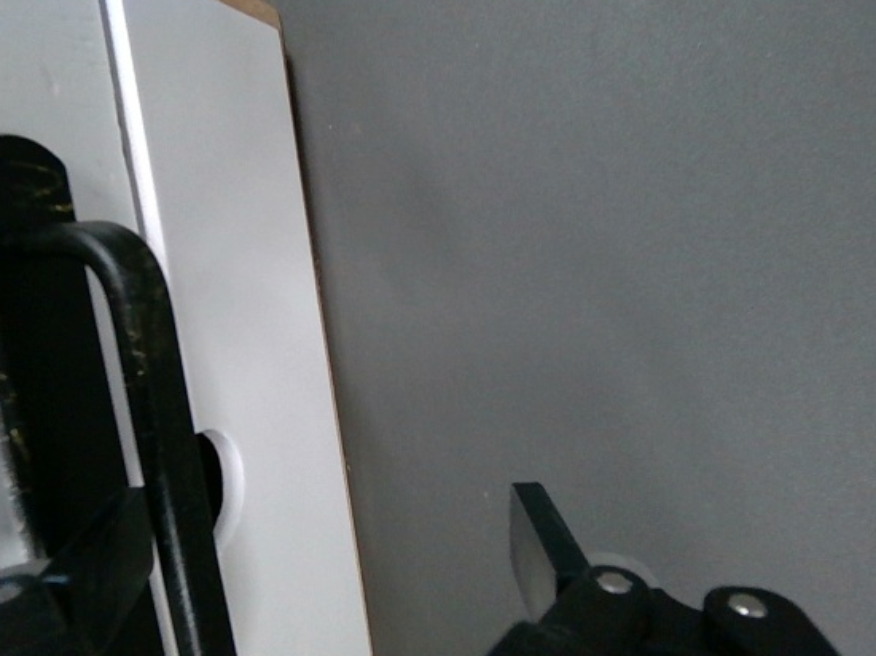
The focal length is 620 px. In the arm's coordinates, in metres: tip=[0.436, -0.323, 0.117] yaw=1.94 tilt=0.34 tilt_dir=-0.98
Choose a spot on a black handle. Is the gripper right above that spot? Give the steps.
Black handle: pixel (152, 363)
Going straight down, the gripper lands at: (437, 385)
Error right in the image ≈ -0.025 m
Error up in the image ≈ 0.052 m
Image right, in the arm's axes = (cos(yaw), sin(yaw)) = (cos(1.94), sin(1.94)) = (-0.361, 0.933)
Image up, in the arm's axes = (-sin(yaw), cos(yaw)) = (-0.933, -0.361)
Move = error right * image right + error up * image up = -0.025 * (-0.361, 0.933) + 0.052 * (-0.933, -0.361) = (-0.039, -0.042) m
New position = tip + move = (0.436, -0.323) + (-0.039, -0.042) = (0.397, -0.365) m
Length of the move = sqrt((-0.039)^2 + (-0.042)^2) = 0.057 m
Lined up (within 0.02 m)? 0.057 >= 0.02, so no
